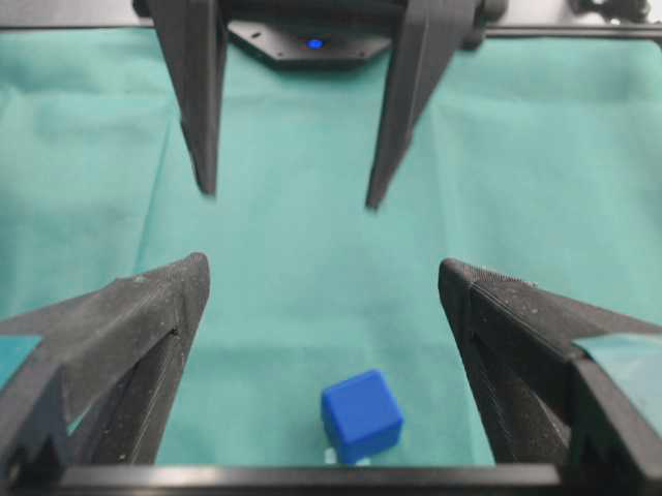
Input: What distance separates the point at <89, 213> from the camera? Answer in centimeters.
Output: 52.3 cm.
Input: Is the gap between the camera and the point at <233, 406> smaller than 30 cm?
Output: No.
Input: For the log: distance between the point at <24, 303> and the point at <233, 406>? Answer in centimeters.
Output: 17.5 cm.
